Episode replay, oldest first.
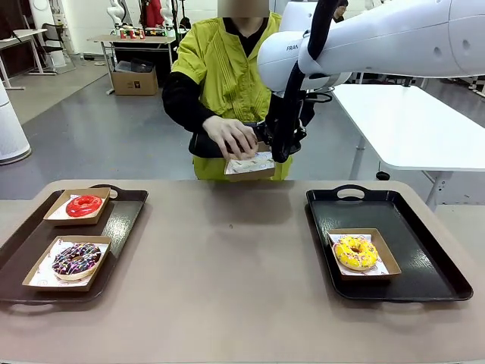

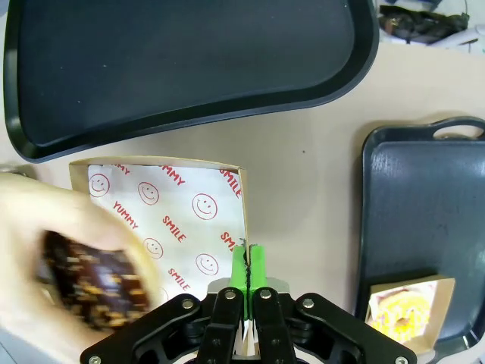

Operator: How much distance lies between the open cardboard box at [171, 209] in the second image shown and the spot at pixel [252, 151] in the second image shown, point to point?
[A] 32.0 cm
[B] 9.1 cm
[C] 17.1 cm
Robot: C
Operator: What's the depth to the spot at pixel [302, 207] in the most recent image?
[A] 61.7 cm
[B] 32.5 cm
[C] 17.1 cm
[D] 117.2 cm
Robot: B
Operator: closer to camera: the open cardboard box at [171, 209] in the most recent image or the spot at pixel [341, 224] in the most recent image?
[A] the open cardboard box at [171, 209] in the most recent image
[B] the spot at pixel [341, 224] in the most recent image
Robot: A
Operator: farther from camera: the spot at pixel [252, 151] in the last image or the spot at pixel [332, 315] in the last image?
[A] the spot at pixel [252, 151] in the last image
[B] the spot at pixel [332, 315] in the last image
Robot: A
